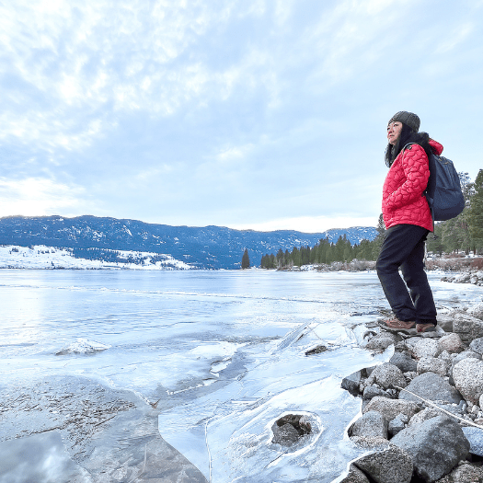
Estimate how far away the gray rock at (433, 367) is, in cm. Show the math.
Edge pixels: (416, 365), (448, 368)
Actual span ≈ 23.3 cm
Span in pixels = √((448 − 416)² + (368 − 365)²) = 32 px
Focal length ≈ 360 px
Distance = focal length × actual span ÷ span in pixels = 360 × 23.3 ÷ 32 = 262.1 cm
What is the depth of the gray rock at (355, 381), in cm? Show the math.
Edge pixels: (371, 366), (355, 395)
Actual span ≈ 22.5 cm
Span in pixels = √((371 − 355)² + (395 − 366)²) = 33 px
Distance = focal length × actual span ÷ span in pixels = 360 × 22.5 ÷ 33 = 245.5 cm
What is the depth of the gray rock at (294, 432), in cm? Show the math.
Edge pixels: (272, 429), (311, 429)
Actual span ≈ 21.0 cm
Span in pixels = 311 − 272 = 39 px
Distance = focal length × actual span ÷ span in pixels = 360 × 21.0 ÷ 39 = 193.8 cm
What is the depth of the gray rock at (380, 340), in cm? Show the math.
Edge pixels: (367, 348), (394, 334)
Actual span ≈ 30.5 cm
Span in pixels = √((394 − 367)² + (348 − 334)²) = 30 px
Distance = focal length × actual span ÷ span in pixels = 360 × 30.5 ÷ 30 = 366.0 cm
